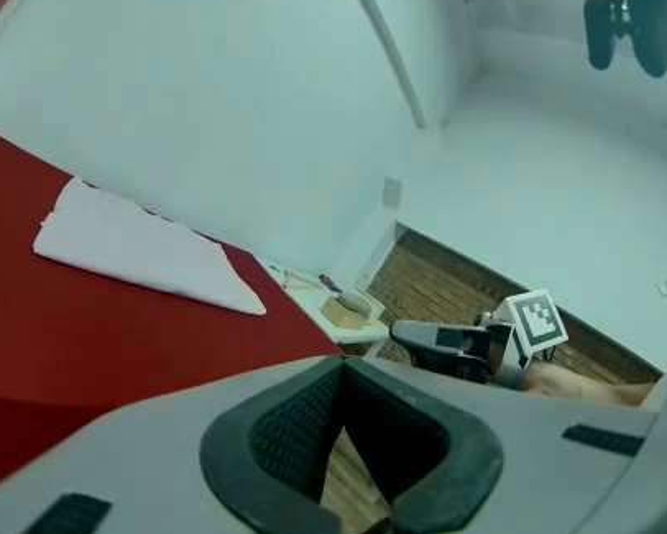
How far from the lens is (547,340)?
0.683 ft

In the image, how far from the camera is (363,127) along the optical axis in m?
1.277

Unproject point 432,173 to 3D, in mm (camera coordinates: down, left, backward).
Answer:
(-677, -731, -1659)

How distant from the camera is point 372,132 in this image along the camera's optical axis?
133.9cm

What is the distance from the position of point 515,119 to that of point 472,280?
1.261 metres

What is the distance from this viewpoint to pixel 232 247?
110.6 centimetres

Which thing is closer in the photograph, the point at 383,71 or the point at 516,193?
the point at 383,71

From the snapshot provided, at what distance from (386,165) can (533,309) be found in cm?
156.9

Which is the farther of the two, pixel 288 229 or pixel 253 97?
pixel 288 229

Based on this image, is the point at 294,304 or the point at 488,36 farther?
the point at 488,36

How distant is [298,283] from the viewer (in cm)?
125.1

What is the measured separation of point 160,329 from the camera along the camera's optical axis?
1.276 ft

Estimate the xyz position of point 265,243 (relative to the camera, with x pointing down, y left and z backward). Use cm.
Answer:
(-11.5, 35.2, -125.3)

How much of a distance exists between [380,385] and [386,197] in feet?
5.817

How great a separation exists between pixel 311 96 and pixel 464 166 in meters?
1.192

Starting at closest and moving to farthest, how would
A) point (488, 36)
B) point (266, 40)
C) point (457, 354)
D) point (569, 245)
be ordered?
point (457, 354), point (266, 40), point (569, 245), point (488, 36)

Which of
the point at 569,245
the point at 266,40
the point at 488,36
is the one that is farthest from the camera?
the point at 488,36

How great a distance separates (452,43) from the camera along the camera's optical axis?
1.245 m

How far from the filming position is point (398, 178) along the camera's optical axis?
63.42 inches

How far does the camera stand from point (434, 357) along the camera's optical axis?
9.84 inches

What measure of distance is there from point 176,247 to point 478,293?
1.646 m

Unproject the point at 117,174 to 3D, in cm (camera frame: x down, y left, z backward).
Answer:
(-28.7, 72.7, -64.2)

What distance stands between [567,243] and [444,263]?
797 mm
